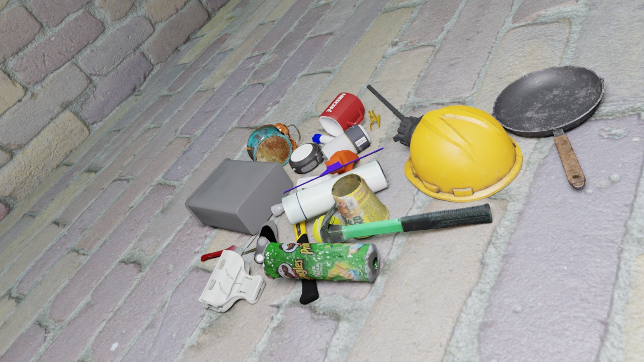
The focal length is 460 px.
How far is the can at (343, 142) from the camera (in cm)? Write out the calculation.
Edge pixels: (326, 159), (367, 132)
Real size parallel to the image plane ≈ 12.2 cm
Size in pixels = √((367 − 326)² + (159 − 132)²) = 49 px
Distance from the camera = focal length × real size ÷ size in pixels = 460 × 12.2 ÷ 49 = 114.5 cm
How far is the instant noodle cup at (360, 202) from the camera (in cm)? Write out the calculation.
Edge pixels: (345, 175), (369, 222)
Real size parallel to the image plane ≈ 10.8 cm
Size in pixels = √((369 − 345)² + (222 − 175)²) = 53 px
Distance from the camera = focal length × real size ÷ size in pixels = 460 × 10.8 ÷ 53 = 93.7 cm
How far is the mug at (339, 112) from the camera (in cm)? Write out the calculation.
Edge pixels: (325, 131), (360, 99)
Real size parallel to the image plane ≈ 12.6 cm
Size in pixels = √((360 − 325)² + (131 − 99)²) = 47 px
Distance from the camera = focal length × real size ÷ size in pixels = 460 × 12.6 ÷ 47 = 123.3 cm
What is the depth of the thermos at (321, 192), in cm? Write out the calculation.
Edge pixels: (284, 212), (384, 173)
Real size parallel to the image plane ≈ 23.7 cm
Size in pixels = √((384 − 284)² + (212 − 173)²) = 107 px
Distance from the camera = focal length × real size ÷ size in pixels = 460 × 23.7 ÷ 107 = 101.9 cm
